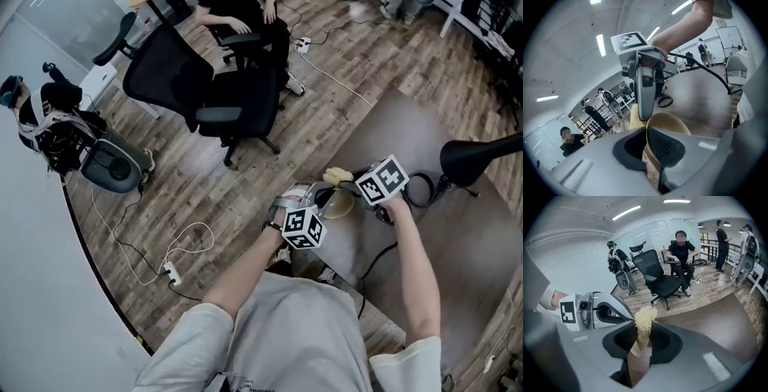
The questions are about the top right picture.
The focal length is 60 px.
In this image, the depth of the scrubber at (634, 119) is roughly 11 cm.
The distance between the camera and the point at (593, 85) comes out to 246 cm.
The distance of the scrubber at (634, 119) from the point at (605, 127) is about 280 cm.
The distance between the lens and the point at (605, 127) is 200 cm.
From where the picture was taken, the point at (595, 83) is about 251 cm away.
